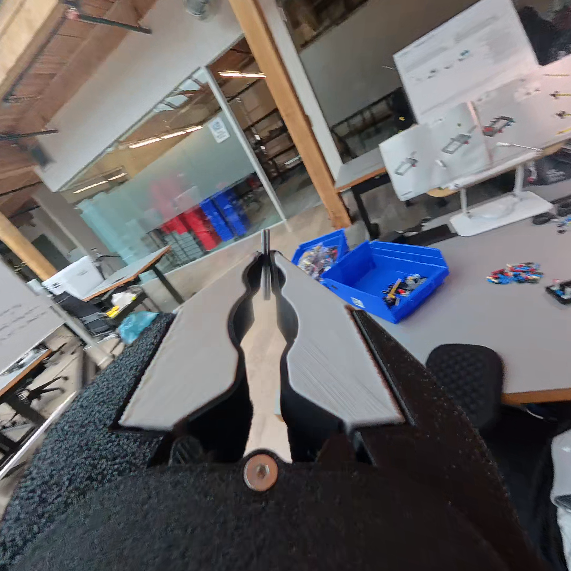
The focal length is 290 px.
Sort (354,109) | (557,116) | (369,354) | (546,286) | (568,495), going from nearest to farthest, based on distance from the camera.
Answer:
(369,354) → (568,495) → (546,286) → (557,116) → (354,109)

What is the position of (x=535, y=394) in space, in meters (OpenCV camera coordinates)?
(0.411, 0.180, 0.496)

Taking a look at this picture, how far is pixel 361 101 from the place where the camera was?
153.86 inches

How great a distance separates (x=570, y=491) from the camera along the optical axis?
1.322ft

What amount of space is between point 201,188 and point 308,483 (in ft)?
17.495

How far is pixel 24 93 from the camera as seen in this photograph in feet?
12.977

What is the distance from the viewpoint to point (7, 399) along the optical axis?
199.6 cm

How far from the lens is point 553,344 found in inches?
21.30

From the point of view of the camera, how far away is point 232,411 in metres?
0.070

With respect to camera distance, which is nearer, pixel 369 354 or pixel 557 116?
pixel 369 354

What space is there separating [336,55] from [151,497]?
4731 mm

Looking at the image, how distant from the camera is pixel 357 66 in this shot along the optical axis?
3719mm

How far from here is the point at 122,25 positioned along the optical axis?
322.8 cm

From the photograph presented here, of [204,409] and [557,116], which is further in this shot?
[557,116]

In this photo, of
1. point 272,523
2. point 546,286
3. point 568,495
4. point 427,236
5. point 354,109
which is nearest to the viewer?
point 272,523

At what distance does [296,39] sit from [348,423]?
4691 mm

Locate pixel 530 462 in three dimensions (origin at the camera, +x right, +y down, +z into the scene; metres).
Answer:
(0.400, 0.290, 0.493)

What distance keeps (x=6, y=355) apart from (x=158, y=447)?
93.14 inches

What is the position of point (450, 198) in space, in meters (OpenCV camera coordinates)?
(1.473, -0.780, 2.672)

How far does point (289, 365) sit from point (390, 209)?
10.976ft

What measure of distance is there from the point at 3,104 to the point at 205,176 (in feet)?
9.270

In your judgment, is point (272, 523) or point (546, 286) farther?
point (546, 286)

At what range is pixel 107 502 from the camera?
0.047 meters
